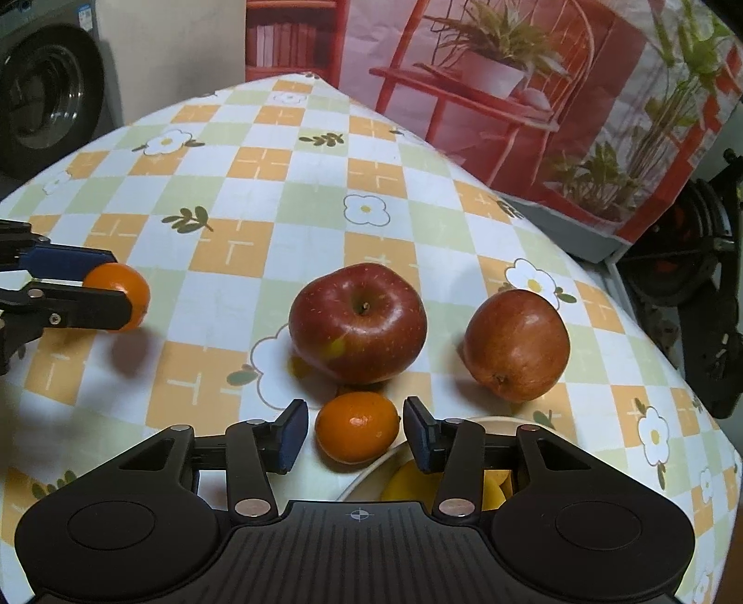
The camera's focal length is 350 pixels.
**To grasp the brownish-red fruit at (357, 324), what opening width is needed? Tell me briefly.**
Probably around 6.5 cm.

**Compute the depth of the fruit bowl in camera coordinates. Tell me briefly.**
14.7 cm or so.

